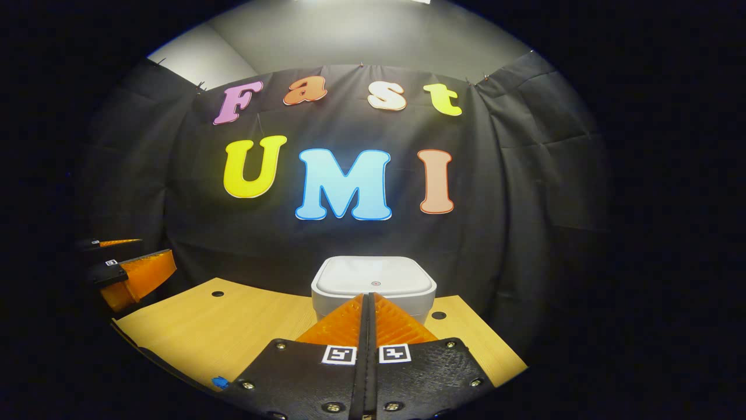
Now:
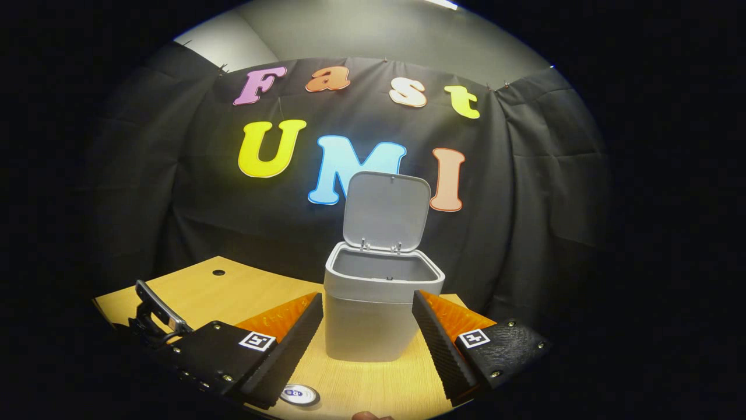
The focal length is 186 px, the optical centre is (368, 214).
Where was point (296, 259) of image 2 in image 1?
[291, 275]
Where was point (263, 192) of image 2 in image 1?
[251, 212]
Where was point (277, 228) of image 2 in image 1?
[270, 246]
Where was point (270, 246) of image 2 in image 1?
[265, 264]
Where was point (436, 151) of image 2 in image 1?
[421, 154]
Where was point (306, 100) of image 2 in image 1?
[284, 114]
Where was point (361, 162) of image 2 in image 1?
[345, 173]
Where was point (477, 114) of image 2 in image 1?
[459, 111]
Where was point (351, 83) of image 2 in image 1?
[328, 92]
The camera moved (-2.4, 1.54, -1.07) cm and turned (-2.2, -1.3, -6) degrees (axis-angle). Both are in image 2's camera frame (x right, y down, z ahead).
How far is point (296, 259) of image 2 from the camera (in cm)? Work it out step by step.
Same point in image 1: (291, 275)
Lens distortion: too large to triangulate
Depth by eye ≈ 67.9 cm
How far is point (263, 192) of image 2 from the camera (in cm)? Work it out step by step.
Same point in image 1: (251, 212)
Lens distortion: too large to triangulate
Depth by eye ≈ 65.3 cm
